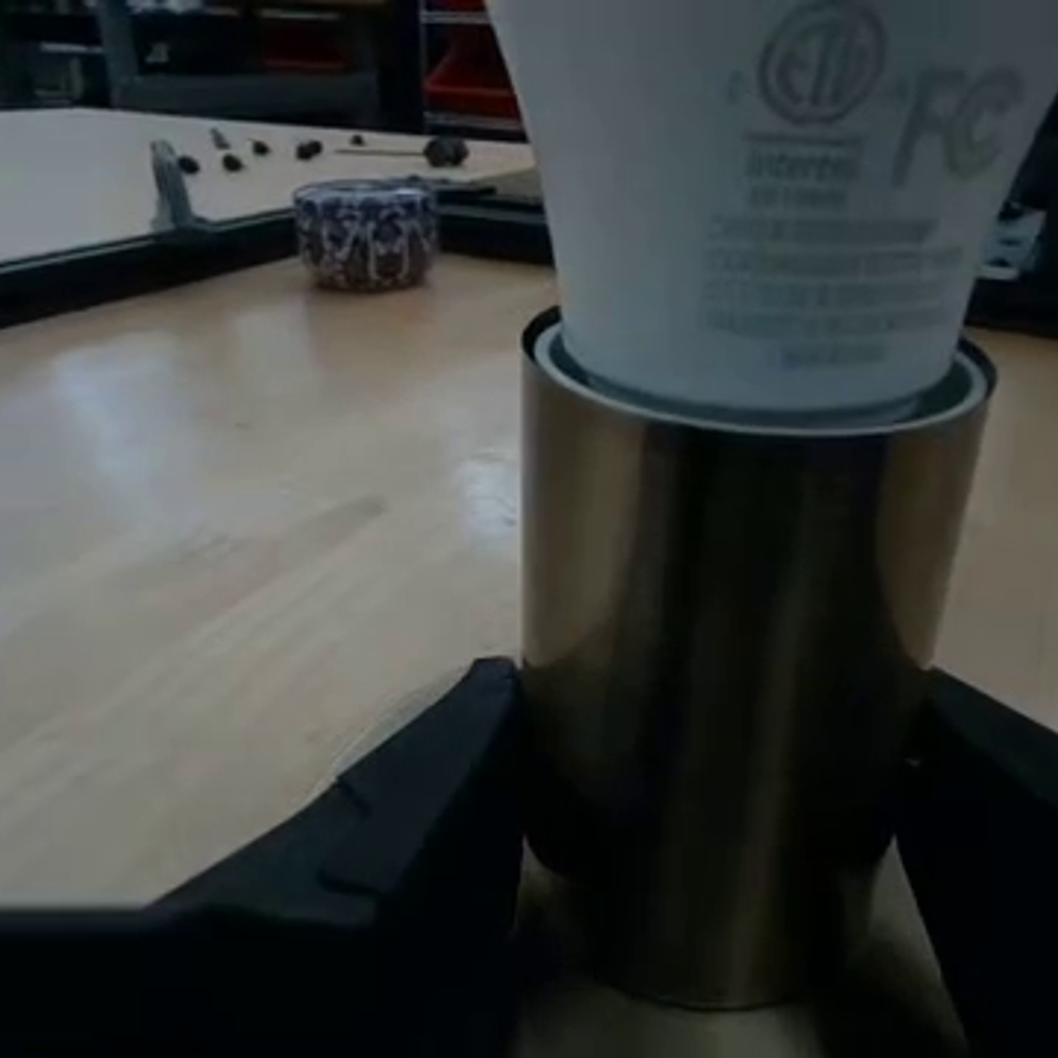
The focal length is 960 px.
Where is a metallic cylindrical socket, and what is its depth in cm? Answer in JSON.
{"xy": [739, 545], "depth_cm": 7.4}
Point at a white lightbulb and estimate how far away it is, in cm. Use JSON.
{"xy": [783, 136], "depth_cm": 6.0}
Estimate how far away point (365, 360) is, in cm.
32.2
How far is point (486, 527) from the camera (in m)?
0.218
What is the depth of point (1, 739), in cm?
14.8
